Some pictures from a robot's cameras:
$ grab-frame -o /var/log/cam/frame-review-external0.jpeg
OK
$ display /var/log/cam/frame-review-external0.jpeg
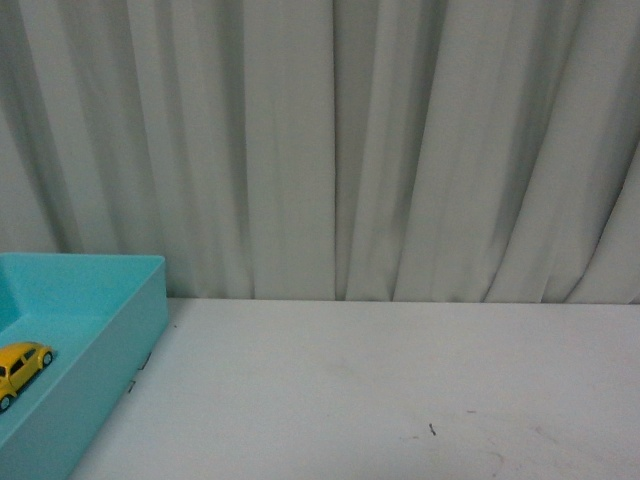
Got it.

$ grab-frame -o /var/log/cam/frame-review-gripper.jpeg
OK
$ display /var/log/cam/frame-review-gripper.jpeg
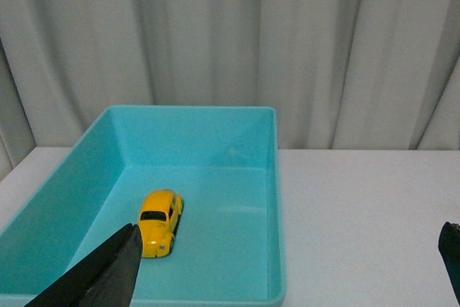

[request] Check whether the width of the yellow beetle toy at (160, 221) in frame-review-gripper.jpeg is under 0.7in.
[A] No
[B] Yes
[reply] [A]
